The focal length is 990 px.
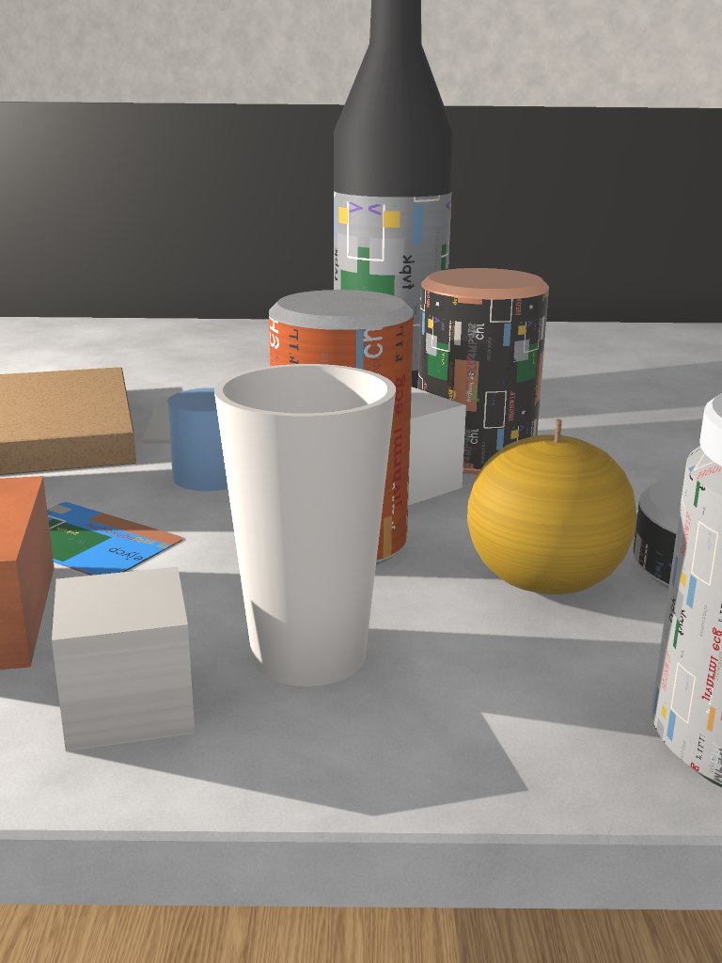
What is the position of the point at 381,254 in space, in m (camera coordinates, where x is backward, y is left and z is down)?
(-0.618, -0.013, -0.142)

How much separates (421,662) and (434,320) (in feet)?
0.771

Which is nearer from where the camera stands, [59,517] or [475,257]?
[59,517]

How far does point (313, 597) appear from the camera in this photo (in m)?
0.361

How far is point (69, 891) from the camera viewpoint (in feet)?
1.025

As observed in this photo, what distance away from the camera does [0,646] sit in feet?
1.262

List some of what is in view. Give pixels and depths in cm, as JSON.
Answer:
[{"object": "cube", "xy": [122, 657], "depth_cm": 33.4}, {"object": "card", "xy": [102, 540], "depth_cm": 49.6}]

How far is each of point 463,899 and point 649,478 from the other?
33.1 cm

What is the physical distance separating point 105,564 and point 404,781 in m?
0.207

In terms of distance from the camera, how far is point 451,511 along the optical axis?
0.536 metres

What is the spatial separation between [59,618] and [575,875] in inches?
7.43

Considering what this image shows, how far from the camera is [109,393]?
25.99 inches

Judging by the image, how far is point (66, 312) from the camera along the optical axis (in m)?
0.962

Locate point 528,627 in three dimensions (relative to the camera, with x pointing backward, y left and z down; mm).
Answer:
(-422, -72, 62)

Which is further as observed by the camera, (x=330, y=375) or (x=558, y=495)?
(x=558, y=495)

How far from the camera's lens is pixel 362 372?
1.242ft

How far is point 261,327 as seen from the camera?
930mm

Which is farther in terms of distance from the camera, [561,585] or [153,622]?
[561,585]
